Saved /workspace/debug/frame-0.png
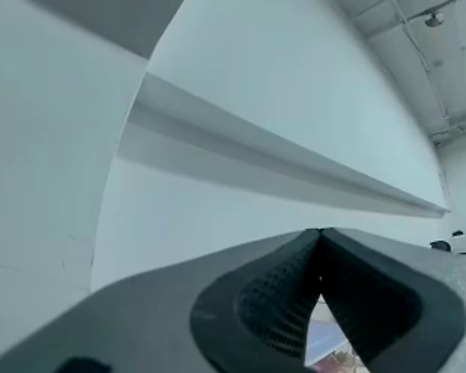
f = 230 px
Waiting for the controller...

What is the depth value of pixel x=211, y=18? Approx. 58.7 centimetres.
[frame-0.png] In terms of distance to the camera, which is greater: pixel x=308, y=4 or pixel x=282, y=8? Pixel x=308, y=4.
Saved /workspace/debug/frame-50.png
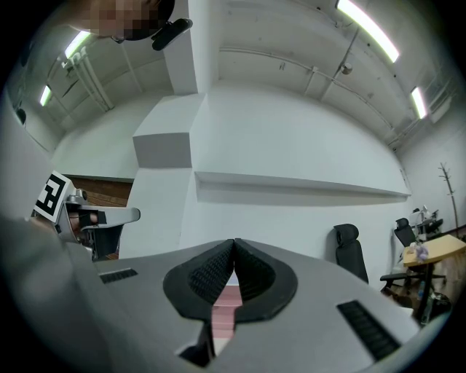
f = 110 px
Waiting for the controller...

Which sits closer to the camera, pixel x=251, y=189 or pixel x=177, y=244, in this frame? Pixel x=177, y=244.
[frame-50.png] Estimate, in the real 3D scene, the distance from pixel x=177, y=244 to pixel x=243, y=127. Approx. 93.4 centimetres.
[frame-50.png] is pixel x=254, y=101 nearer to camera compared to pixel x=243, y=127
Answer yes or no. No.
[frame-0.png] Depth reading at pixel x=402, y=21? Approx. 134.7 centimetres.
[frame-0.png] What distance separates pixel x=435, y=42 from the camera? Approx. 161.6 centimetres.
